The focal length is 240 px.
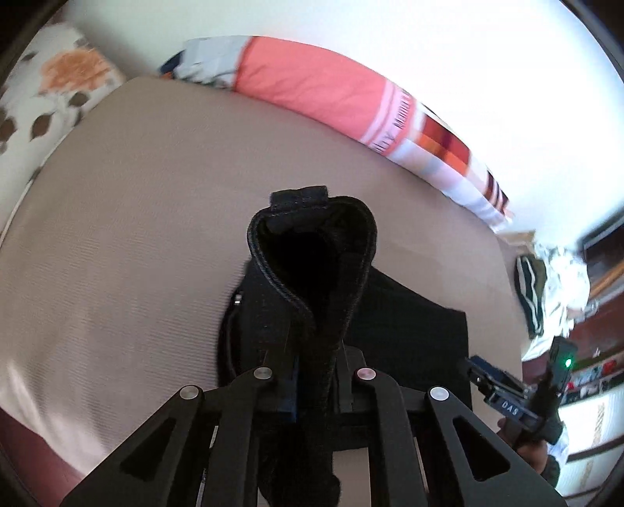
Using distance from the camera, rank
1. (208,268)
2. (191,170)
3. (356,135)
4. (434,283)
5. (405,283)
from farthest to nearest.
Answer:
(356,135) → (434,283) → (405,283) → (191,170) → (208,268)

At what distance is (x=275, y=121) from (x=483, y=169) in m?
0.540

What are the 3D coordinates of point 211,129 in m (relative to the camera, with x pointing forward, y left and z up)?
(0.312, 0.161, 0.212)

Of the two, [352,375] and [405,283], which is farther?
[405,283]

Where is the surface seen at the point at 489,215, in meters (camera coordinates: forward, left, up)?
(0.603, -0.559, 0.152)

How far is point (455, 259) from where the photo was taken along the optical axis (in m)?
0.461

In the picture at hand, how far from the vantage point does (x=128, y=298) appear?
0.181 m

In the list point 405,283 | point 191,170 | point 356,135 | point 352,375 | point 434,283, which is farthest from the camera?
point 356,135

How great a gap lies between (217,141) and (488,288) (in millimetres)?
674

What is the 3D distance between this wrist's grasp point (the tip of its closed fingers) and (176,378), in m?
0.149

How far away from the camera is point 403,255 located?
380mm

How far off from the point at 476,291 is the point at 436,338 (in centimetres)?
23.3

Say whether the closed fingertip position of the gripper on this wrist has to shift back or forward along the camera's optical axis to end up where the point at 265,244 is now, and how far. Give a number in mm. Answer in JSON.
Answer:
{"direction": "back", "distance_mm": 25}

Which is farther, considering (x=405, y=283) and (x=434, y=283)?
(x=434, y=283)

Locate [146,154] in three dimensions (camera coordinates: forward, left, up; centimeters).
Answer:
(24.5, 22.8, 14.9)

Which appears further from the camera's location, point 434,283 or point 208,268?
point 434,283

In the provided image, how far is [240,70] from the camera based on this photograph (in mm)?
330

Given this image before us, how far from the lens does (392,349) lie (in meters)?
0.284

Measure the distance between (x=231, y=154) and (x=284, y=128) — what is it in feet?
0.442

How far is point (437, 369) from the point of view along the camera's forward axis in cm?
30.4

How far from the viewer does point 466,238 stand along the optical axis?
21.14 inches

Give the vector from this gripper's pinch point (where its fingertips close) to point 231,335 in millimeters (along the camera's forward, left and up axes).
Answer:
(78, 76, -32)

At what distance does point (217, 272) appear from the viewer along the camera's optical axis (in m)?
0.236

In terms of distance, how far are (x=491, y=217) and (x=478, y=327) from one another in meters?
0.415

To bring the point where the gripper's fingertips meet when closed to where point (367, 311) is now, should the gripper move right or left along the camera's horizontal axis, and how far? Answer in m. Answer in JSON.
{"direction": "right", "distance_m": 0.068}

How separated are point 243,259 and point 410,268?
0.264 m

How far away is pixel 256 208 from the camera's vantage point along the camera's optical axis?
29.0cm
